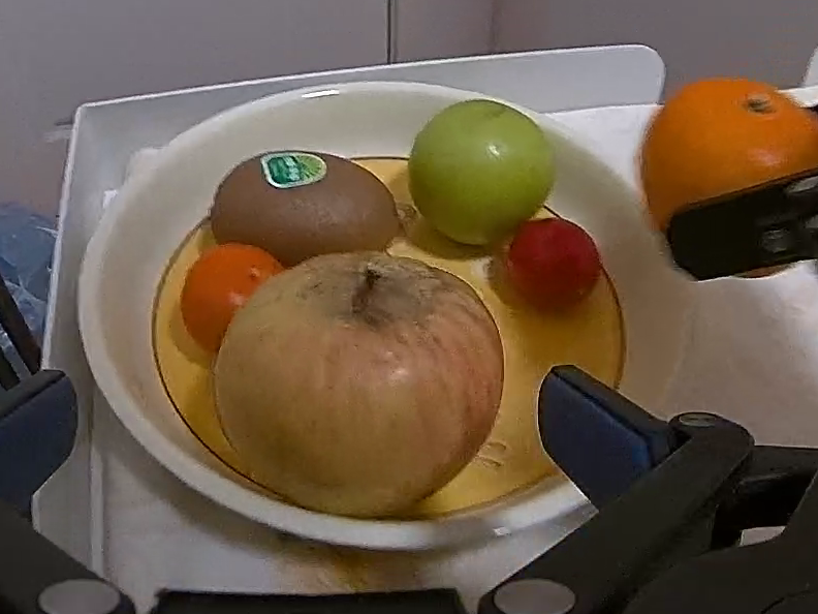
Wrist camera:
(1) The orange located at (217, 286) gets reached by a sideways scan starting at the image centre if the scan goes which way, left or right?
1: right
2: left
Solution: 2
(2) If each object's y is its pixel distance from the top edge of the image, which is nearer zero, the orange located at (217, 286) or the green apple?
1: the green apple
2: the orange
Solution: 1
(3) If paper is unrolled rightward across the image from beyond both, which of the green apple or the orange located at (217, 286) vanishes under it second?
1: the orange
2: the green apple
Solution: 2
